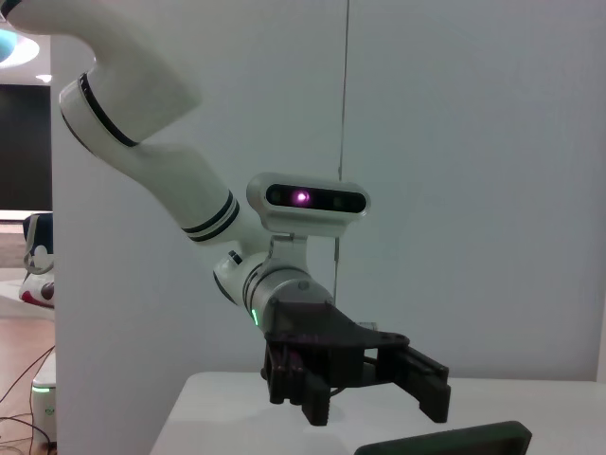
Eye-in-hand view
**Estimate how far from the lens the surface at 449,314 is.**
The depth is 81.0 cm.

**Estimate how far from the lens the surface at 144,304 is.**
The depth is 79.4 cm.

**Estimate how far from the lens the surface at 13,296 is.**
The depth is 122.9 cm.

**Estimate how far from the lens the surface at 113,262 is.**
The depth is 78.7 cm.

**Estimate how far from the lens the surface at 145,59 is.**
The depth is 41.3 cm.

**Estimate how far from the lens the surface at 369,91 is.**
The depth is 77.3 cm.

